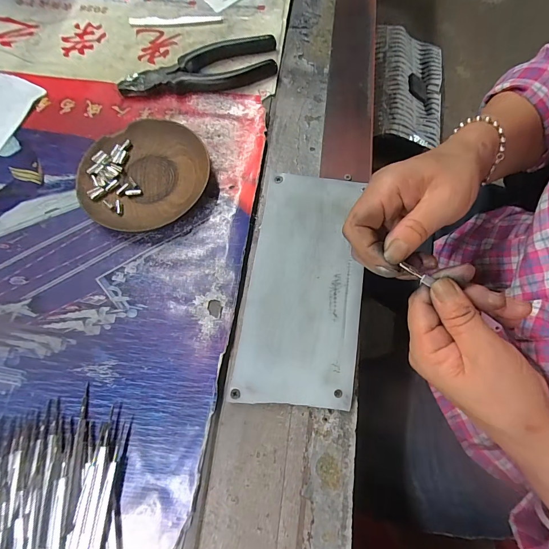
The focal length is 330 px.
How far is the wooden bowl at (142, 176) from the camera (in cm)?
30.3
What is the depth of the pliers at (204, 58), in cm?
34.6
